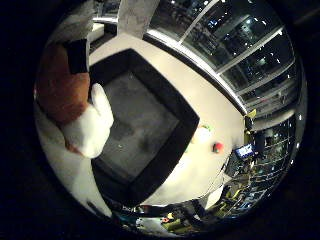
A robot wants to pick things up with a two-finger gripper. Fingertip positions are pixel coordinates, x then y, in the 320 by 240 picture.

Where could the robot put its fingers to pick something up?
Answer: [[216, 153], [220, 142]]

